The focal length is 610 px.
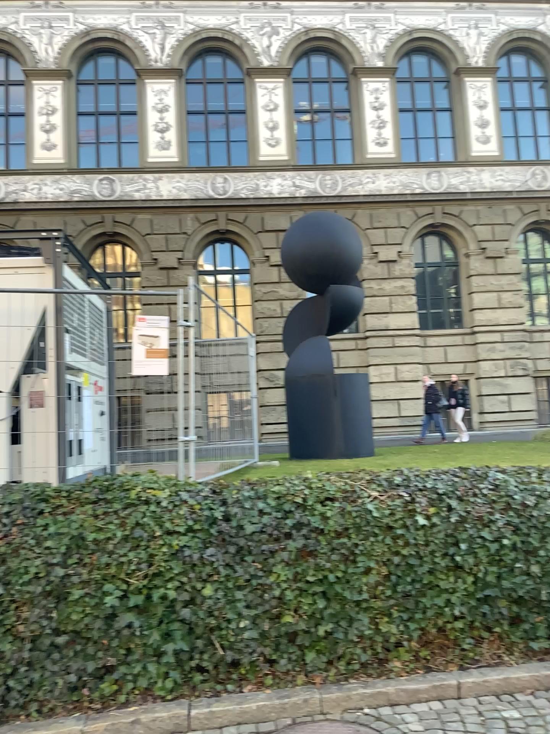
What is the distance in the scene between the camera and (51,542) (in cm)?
377

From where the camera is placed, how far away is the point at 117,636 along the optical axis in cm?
369

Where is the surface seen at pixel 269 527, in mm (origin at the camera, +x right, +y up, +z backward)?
(-29, -1072, -3877)

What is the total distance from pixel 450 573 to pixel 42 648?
100 inches

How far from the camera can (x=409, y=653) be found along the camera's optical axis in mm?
3852

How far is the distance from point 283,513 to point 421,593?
1.01m

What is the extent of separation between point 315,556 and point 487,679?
4.03 ft

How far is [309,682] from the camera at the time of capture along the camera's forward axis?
3676 mm

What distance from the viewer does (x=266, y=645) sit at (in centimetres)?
377

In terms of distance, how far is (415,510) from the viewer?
397cm

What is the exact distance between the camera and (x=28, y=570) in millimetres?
3674

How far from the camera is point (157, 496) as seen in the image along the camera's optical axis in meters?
3.98

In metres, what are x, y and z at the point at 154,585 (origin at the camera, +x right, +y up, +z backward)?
(-0.73, -1.39, -3.74)

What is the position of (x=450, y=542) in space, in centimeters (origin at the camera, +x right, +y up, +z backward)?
(114, -118, -394)

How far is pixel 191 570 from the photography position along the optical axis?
12.4 feet
